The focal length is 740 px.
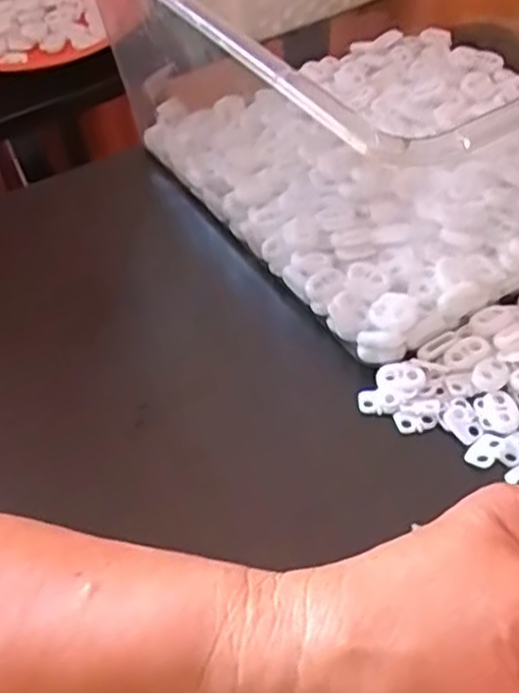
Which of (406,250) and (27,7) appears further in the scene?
(27,7)

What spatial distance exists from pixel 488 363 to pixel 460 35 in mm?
313

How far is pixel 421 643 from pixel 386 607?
0.042 feet

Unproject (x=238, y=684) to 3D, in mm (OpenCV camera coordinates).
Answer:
(-6, 95, 203)

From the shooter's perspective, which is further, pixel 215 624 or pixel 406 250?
pixel 406 250

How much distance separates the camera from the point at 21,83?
0.53 metres

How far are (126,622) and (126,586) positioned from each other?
0.01 m

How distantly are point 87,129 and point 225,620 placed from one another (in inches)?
17.98

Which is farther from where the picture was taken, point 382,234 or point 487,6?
point 487,6

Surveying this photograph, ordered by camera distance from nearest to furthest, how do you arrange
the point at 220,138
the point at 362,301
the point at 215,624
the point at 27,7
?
the point at 215,624 < the point at 362,301 < the point at 220,138 < the point at 27,7

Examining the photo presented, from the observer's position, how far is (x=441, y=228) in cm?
39.5

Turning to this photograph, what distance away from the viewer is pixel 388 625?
0.627ft

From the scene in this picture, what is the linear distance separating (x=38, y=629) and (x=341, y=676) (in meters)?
0.09

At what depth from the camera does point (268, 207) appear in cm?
41.5

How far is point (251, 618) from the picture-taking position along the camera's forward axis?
8.03 inches

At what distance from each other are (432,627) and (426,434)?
15.9 centimetres

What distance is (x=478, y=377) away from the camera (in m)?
0.35

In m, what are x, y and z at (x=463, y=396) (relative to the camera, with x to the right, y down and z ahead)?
(0.096, 0.024, 0.347)

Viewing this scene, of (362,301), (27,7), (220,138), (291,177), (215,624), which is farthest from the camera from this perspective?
(27,7)

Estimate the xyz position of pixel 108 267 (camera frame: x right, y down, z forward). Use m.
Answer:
(-0.096, -0.050, 0.466)

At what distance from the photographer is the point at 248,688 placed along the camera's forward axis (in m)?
0.20

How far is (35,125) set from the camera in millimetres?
550

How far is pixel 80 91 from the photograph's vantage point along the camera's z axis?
537 millimetres
